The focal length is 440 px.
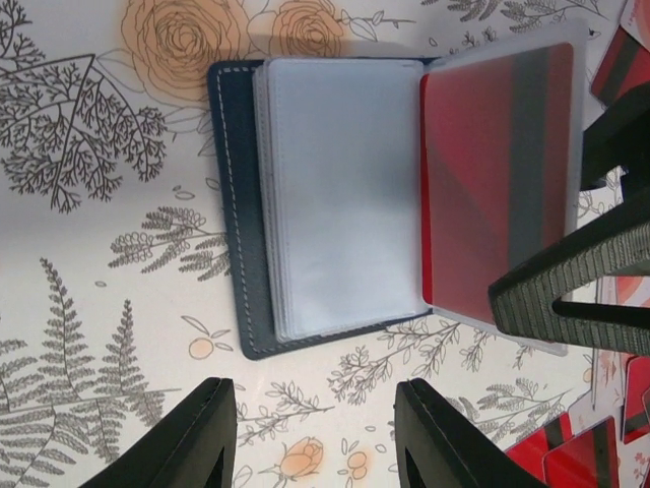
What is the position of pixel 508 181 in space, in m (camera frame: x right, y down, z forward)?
(0.055, -0.019, 0.134)

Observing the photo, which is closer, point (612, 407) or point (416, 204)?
point (416, 204)

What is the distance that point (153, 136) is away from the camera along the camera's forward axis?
13.9 centimetres

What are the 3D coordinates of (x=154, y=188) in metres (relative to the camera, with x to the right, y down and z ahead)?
(-0.056, -0.018, 0.142)

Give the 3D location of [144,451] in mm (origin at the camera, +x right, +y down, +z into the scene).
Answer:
(-26, 30, 63)

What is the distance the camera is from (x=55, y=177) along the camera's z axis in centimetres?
13.0

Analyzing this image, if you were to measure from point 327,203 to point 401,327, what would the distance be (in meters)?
0.07

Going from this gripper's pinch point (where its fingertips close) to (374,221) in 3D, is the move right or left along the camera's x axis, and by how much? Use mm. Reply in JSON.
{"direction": "right", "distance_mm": 19}

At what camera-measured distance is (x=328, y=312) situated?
16.2cm

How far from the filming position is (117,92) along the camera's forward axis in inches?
5.25

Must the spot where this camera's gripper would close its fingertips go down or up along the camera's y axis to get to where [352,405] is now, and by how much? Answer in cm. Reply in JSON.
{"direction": "down", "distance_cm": 3.3}

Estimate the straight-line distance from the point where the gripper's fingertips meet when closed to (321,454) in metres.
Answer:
0.10

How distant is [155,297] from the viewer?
0.15m

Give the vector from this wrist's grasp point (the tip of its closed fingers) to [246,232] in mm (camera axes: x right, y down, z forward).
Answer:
(-26, -38, 56)

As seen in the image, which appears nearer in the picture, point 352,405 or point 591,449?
point 352,405

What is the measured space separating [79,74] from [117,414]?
0.11 meters

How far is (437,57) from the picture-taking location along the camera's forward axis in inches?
6.84

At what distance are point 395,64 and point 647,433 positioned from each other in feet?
0.87

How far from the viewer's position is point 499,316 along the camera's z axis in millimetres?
128

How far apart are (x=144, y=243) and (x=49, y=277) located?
0.099 feet

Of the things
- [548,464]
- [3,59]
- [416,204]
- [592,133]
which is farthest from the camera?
[548,464]

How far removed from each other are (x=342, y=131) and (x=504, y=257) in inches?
2.66

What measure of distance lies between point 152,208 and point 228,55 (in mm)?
57

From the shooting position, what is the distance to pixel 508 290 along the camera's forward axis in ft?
0.41

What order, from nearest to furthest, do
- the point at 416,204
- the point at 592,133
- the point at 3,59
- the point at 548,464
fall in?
the point at 3,59 → the point at 592,133 → the point at 416,204 → the point at 548,464

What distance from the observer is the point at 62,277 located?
0.14 m

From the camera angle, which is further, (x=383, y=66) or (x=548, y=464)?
(x=548, y=464)
